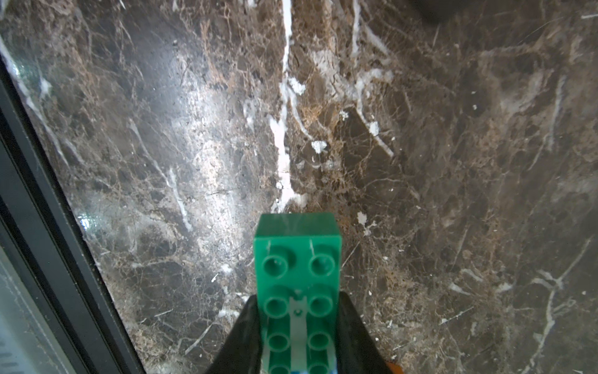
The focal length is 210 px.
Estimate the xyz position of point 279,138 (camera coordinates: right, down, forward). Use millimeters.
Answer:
(-13, -31, 146)

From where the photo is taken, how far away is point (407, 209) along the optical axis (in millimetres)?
163

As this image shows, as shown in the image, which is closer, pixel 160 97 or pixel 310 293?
pixel 310 293

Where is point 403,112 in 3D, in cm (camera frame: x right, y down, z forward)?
(7.2, -4.7, 14.4)

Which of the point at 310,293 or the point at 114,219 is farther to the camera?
the point at 114,219

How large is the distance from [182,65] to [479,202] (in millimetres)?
232

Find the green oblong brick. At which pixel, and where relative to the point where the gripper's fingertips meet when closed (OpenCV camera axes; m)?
[297,256], offset (-0.001, -0.027, -0.019)

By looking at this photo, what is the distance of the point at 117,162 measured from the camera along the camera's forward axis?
0.485ft

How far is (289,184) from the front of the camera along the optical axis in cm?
15.5

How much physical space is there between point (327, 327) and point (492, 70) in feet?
0.585

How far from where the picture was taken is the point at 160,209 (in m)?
0.158

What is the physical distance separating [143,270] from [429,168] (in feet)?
0.778

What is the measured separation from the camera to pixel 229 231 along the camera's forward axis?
164 millimetres

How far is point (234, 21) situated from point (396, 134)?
0.125 metres

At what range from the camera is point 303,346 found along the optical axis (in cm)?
8.5

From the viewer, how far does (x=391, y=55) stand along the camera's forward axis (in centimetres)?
13.4

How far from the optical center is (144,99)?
137 millimetres

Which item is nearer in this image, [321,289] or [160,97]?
[321,289]
